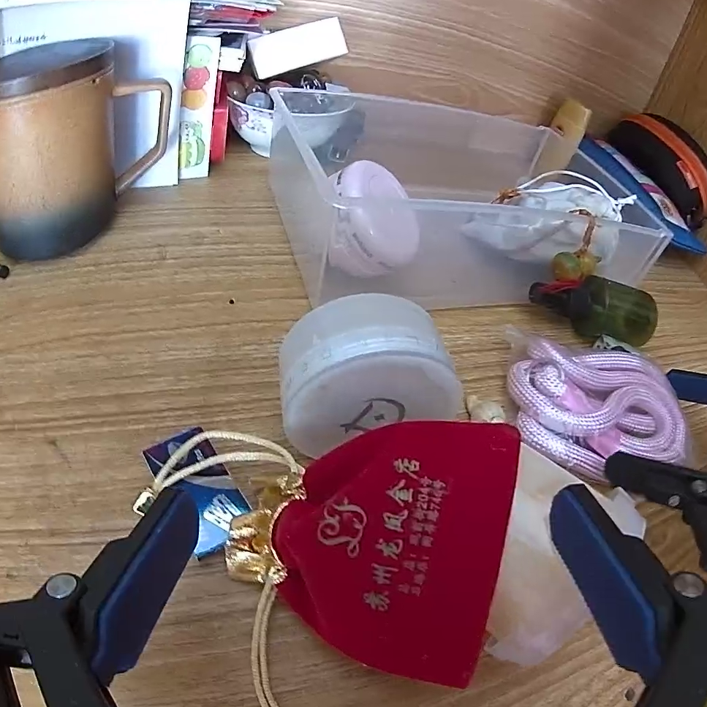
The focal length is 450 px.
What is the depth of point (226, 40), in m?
0.233
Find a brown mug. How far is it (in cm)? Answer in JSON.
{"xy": [43, 103], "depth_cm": 14.1}
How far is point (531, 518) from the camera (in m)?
0.122
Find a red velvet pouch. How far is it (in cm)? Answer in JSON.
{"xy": [392, 545], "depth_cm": 11.2}
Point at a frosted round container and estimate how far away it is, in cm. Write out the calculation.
Pixel: (364, 360)
Edge pixels: (281, 391), (442, 345)
Size in the image = √((442 - 281)² + (391 - 345)²) = 167 px
Actual size ≈ 5.6 cm
Depth = focal length · actual size / size in the image = 450 · 5.6 / 167 = 15.1 cm
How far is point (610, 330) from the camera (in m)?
0.264
